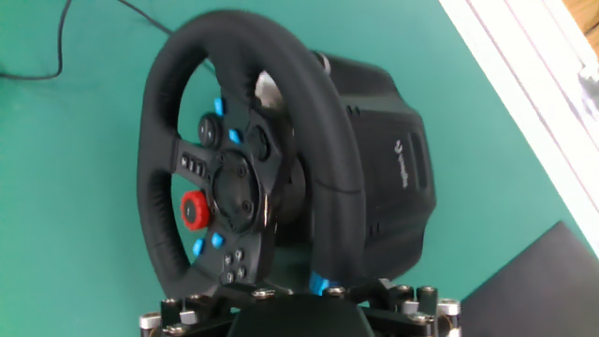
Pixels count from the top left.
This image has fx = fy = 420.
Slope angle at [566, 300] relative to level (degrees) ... 2 deg
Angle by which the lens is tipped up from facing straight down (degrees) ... 3 deg
